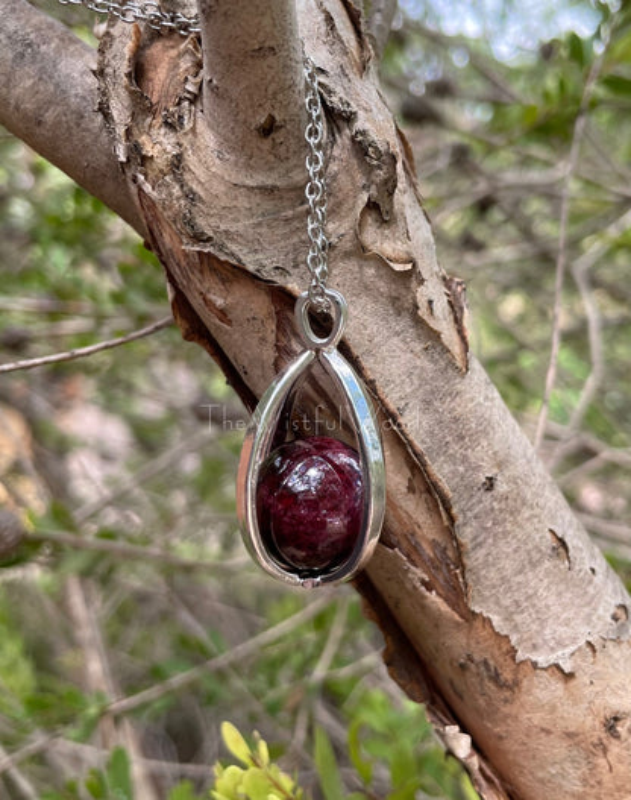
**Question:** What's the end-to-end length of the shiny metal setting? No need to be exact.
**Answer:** Roughly 1 inch

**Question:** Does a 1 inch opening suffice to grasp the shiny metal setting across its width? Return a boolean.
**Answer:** True

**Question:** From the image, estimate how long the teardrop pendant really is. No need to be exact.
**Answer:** Roughly 1 inch

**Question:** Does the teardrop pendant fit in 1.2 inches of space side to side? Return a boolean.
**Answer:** True

